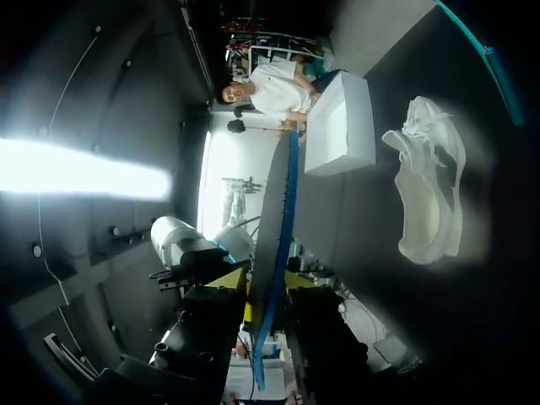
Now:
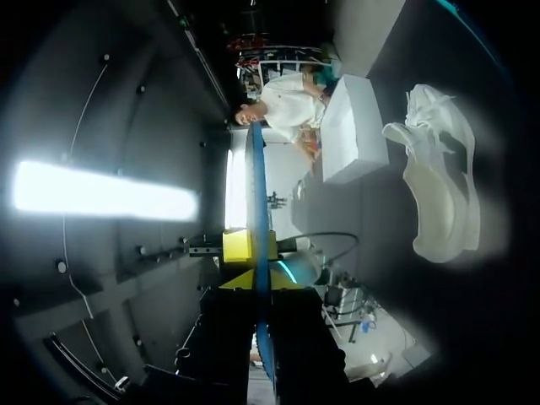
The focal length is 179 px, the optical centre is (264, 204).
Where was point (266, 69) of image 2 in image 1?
[256, 54]
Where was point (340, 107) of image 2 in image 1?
[331, 102]
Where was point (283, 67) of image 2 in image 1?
[274, 54]
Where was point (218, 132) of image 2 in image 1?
[199, 112]
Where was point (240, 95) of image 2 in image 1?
[226, 78]
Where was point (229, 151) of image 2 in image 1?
[208, 133]
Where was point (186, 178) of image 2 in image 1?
[163, 158]
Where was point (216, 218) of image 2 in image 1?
[189, 199]
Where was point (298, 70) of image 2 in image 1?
[288, 59]
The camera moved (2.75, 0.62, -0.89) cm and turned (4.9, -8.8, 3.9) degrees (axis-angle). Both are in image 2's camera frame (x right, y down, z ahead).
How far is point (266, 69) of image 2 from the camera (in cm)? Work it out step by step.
In image 1: (256, 54)
Lens distortion: too large to triangulate
Depth by eye ≈ 278.1 cm
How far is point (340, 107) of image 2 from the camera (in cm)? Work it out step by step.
In image 1: (331, 102)
Lens distortion: too large to triangulate
Depth by eye ≈ 55.3 cm
